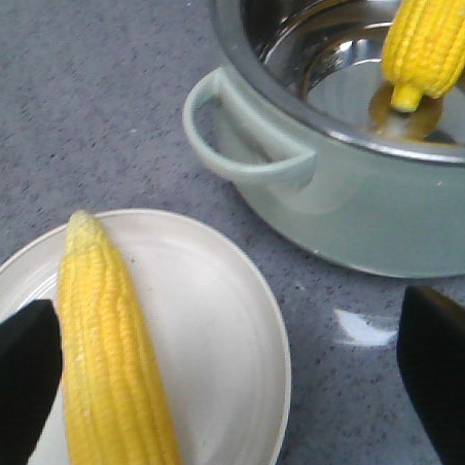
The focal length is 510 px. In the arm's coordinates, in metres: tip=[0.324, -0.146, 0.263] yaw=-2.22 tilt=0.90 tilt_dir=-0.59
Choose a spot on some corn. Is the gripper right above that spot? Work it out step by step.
Corn: at (444, 8)
Going straight down, the gripper lands at: (245, 418)
Error right in the picture ≈ 0.120 m
Error up in the picture ≈ 0.206 m
Picture right, in the arm's axes = (cos(yaw), sin(yaw)) = (cos(-2.22), sin(-2.22)) = (-0.605, -0.797)
Picture up, in the arm's axes = (-sin(yaw), cos(yaw)) = (0.797, -0.605)
Move = error right × picture right + error up × picture up = 0.120 × (-0.605, -0.797) + 0.206 × (0.797, -0.605) = (0.092, -0.220) m
Target = tip + move = (0.324, -0.146) + (0.092, -0.220) = (0.416, -0.366) m
Length of the move = √(0.092² + (-0.220)²) = 0.238 m
Lined up (within 0.02 m)? 0.238 ≥ 0.02, so no
